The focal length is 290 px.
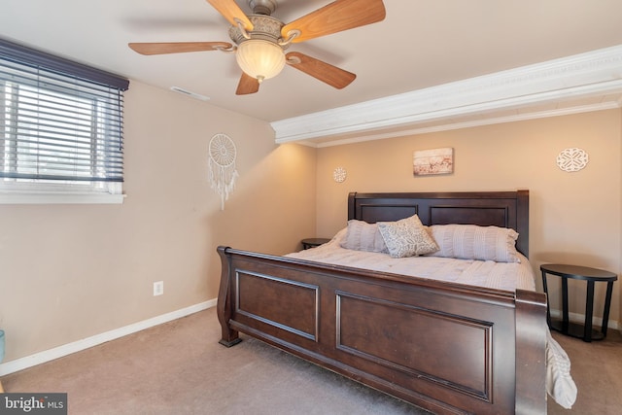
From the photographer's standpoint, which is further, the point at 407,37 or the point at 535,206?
the point at 535,206

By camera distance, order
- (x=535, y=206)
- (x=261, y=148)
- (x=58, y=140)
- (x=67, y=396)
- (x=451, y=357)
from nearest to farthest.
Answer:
(x=451, y=357), (x=67, y=396), (x=58, y=140), (x=535, y=206), (x=261, y=148)

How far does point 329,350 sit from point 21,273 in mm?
2229

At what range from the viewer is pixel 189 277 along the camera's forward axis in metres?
3.05

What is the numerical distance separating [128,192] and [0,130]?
0.87 meters

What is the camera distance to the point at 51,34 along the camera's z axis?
189 centimetres

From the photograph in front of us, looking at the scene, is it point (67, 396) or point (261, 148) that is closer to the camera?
point (67, 396)

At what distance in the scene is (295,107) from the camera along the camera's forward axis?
10.8ft

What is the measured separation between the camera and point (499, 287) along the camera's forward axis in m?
1.87

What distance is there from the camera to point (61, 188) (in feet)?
7.27

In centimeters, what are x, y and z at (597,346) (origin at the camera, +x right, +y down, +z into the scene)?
(238, 115, 241)

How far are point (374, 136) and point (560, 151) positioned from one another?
2.04 metres

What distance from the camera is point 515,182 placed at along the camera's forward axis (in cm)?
314

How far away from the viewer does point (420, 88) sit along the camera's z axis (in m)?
2.73

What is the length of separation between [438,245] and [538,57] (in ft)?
5.70

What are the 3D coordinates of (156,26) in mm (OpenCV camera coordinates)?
(-950, -1115, 1788)

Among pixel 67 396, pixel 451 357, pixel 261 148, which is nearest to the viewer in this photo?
pixel 451 357

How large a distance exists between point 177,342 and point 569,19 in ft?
11.6

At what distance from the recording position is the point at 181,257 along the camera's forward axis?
2969 millimetres

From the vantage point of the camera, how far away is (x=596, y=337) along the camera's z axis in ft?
8.25

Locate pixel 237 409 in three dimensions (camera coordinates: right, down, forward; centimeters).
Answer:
(-42, 116, 166)

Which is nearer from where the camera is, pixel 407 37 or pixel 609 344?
pixel 407 37

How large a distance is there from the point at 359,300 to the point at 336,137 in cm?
302
